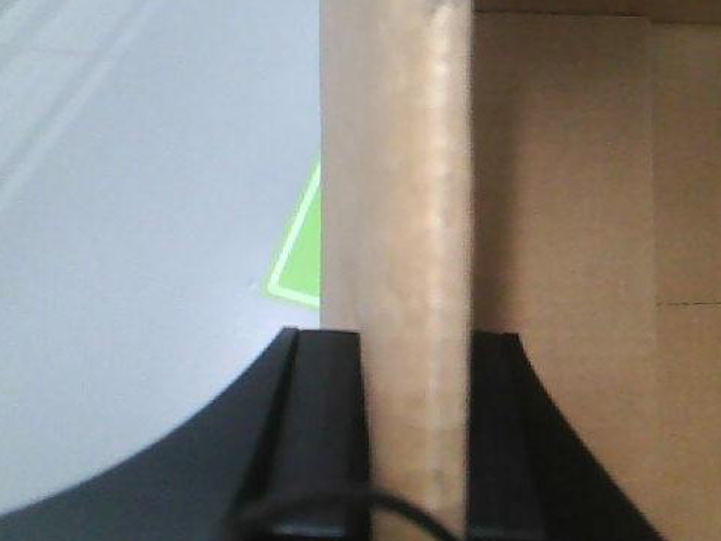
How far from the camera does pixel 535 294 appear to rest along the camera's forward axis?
318 millimetres

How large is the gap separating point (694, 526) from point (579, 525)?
0.300m

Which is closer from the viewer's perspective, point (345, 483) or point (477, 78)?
point (345, 483)

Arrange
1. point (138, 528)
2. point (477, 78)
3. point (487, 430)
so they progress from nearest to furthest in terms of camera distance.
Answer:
point (138, 528) → point (487, 430) → point (477, 78)

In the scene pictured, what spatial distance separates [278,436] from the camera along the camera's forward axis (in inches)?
3.41

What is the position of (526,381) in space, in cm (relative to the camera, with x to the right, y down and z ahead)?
(2.2, 1.5, 9.8)

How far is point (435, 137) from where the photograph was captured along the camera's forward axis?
8.9 centimetres

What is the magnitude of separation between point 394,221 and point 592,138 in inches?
10.20

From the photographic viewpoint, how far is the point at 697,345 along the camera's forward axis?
13.27 inches

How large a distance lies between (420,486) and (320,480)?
0.036 feet

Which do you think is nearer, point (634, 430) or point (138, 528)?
point (138, 528)

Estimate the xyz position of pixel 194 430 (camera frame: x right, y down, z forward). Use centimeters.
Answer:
(-1.8, 1.7, 8.3)

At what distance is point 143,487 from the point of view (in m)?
0.071

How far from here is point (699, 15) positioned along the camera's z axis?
0.332 meters

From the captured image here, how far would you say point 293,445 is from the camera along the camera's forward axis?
85mm

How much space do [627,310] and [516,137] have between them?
9.2 cm

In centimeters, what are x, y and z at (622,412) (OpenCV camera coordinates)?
(11.6, 6.3, 33.0)

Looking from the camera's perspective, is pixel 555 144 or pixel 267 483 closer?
pixel 267 483

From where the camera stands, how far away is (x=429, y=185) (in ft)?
0.291

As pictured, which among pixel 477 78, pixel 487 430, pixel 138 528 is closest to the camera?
pixel 138 528

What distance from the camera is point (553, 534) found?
0.071 meters

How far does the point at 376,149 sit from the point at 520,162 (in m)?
0.237

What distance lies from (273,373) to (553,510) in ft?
0.129
